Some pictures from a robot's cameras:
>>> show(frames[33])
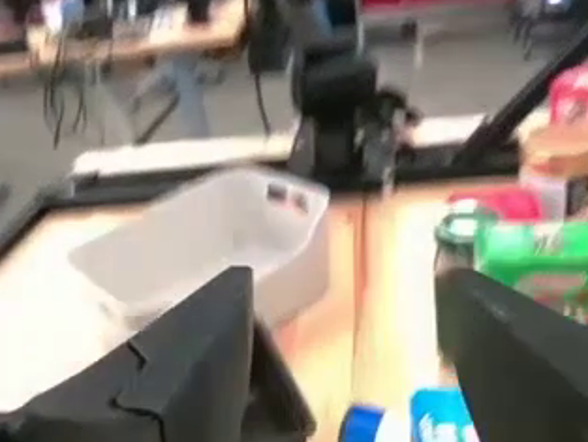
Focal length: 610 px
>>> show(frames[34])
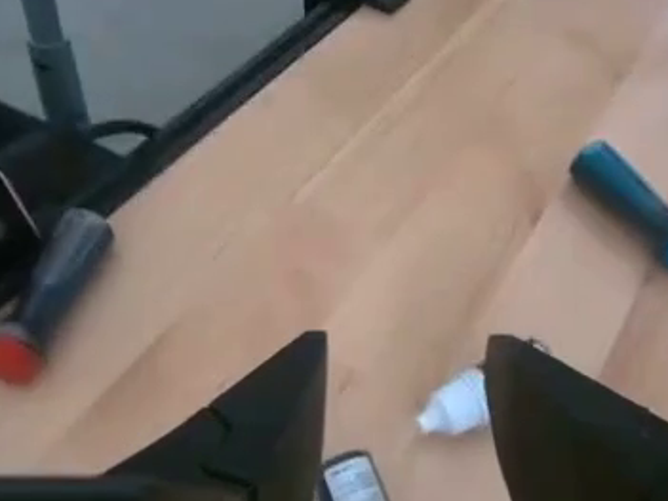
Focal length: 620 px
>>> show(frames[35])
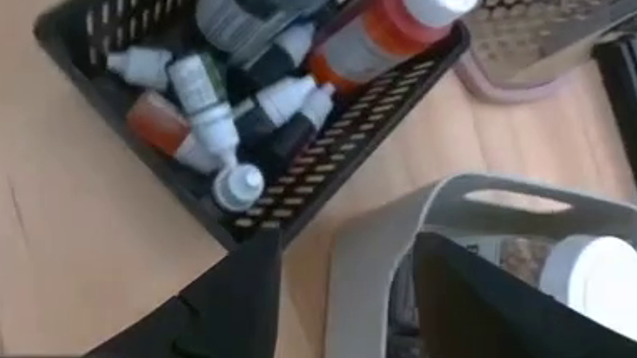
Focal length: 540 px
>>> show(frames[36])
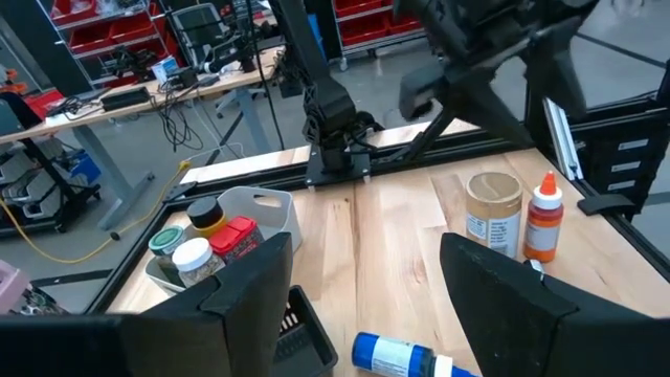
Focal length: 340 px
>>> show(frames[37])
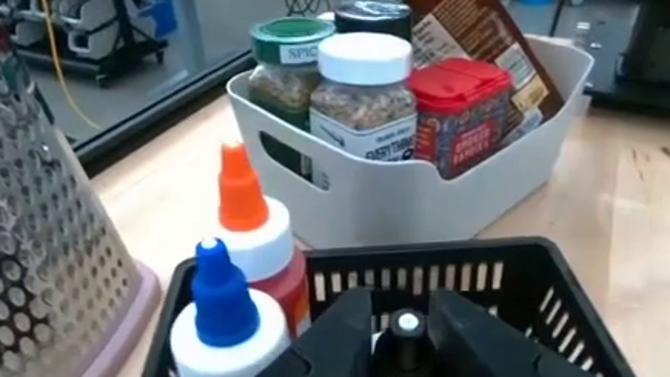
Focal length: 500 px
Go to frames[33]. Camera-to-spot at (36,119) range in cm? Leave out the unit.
378.4
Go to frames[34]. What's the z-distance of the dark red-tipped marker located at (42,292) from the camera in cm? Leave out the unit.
21.6
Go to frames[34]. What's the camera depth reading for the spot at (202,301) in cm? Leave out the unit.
23.1
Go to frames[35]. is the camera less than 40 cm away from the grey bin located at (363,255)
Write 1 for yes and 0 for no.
1
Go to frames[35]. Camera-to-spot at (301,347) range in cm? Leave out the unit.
25.3
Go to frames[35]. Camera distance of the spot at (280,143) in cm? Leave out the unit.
24.0
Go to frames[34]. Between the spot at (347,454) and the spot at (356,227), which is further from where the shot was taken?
spot at (356,227)
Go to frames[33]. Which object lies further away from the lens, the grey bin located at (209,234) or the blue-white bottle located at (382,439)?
grey bin
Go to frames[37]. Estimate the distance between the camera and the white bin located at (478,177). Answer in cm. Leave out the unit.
25.4
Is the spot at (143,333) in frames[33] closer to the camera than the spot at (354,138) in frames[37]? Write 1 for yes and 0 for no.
1
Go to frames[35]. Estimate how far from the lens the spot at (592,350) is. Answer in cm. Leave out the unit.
6.2
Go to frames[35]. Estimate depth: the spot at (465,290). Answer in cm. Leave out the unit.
8.1
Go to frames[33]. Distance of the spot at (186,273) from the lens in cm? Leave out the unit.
57.4
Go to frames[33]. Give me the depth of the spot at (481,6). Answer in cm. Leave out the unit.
426.1
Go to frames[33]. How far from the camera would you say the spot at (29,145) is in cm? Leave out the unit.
344.2
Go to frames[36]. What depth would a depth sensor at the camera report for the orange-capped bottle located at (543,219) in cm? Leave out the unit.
37.5
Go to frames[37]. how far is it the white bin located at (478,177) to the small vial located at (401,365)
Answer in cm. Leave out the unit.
18.1
